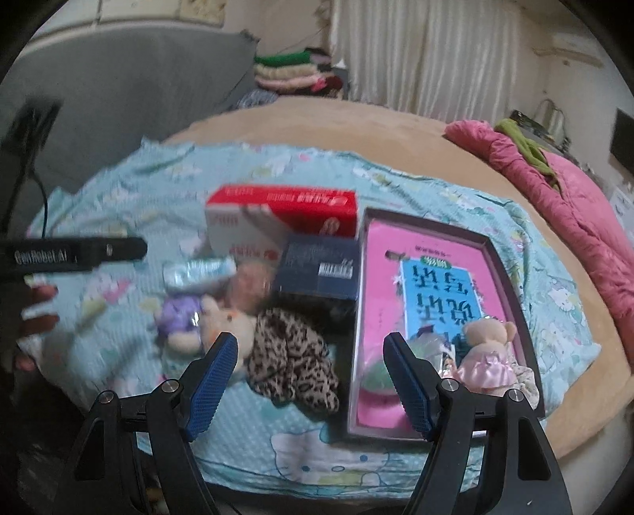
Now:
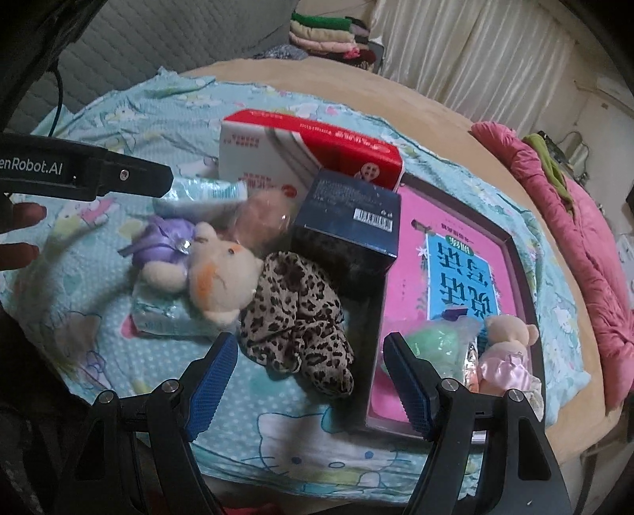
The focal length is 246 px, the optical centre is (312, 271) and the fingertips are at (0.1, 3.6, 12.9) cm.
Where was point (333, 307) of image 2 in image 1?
[316, 345]
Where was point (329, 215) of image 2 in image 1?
[299, 276]
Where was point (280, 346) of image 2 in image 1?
[278, 381]
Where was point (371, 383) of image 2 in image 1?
[352, 401]
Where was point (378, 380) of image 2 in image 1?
[362, 397]
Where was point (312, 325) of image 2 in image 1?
[299, 362]
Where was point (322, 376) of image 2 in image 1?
[312, 400]
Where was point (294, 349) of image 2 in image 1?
[288, 382]
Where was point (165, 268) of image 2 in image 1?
[184, 336]
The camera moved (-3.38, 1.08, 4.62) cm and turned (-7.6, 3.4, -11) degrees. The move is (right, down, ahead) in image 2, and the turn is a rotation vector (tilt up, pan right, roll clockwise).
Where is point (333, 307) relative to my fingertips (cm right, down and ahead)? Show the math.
Match in image 1: (316, 345)
Lens distortion: small
With the camera's turn undone = (316, 345) rotated by (7.6, -3.4, 11) degrees = (291, 309)
Shift in x = 291 - 333 = -42 px
Pixels from centre = 291 - 312 = -21 px
Depth = (focal length * move right - pixels from centre * move ahead) / shift = (246 * (-3.38) - (-21) * 4.62) / (-42) = (-831.48 - (-97.02)) / (-42) = -734.46 / (-42) = 17.5 cm
Right of the camera = (x - centre x) * depth / focal length = (333 - 312) * 17.5 / 246 = 1.5 cm
Down from the camera = (y - centre y) * depth / focal length = (307 - 271) * 17.5 / 246 = 2.6 cm
From the fingertips = (right, down, depth) - fingertips = (1.5, 2.6, 17.5) - (0.1, 3.6, 12.9) = (1.4, -1.0, 4.6) cm
Between the fingers? no
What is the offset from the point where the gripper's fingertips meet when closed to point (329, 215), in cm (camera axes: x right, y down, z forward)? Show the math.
Match in image 1: (299, 276)
Lens distortion: small
With the camera's turn undone = (299, 276) rotated by (7.6, -3.4, 11) degrees = (287, 239)
Shift in x = 287 - 329 = -42 px
Pixels from centre = 287 - 312 = -25 px
Depth = (focal length * move right - pixels from centre * move ahead) / shift = (246 * (-3.38) - (-25) * 4.62) / (-42) = (-831.48 - (-115.5)) / (-42) = -715.98 / (-42) = 17.0 cm
Right of the camera = (x - centre x) * depth / focal length = (329 - 312) * 17.0 / 246 = 1.2 cm
Down from the camera = (y - centre y) * depth / focal length = (215 - 271) * 17.0 / 246 = -3.9 cm
From the fingertips = (right, down, depth) - fingertips = (1.2, -3.9, 17.0) - (0.1, 3.6, 12.9) = (1.1, -7.5, 4.1) cm
Between the fingers? no
